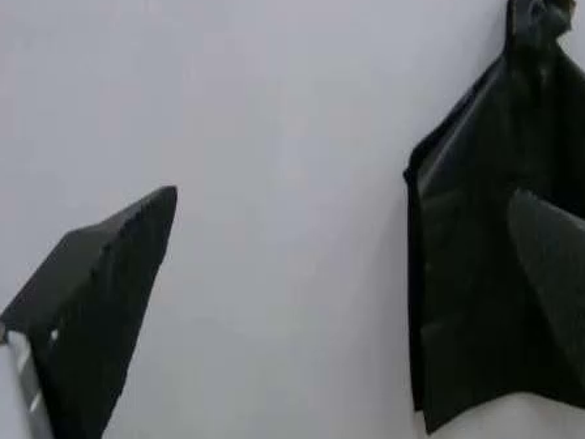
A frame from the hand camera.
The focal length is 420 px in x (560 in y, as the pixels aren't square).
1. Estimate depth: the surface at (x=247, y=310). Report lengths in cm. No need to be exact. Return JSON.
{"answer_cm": 57}
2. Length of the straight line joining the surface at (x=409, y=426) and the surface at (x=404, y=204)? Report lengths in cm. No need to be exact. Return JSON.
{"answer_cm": 24}
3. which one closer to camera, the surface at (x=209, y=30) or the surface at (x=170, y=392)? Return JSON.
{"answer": "surface at (x=209, y=30)"}
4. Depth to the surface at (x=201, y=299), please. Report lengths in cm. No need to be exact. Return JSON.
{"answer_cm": 57}
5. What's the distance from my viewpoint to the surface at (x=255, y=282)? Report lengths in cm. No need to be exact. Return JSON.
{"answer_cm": 56}
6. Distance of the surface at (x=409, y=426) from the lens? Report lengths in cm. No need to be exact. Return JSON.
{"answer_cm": 60}
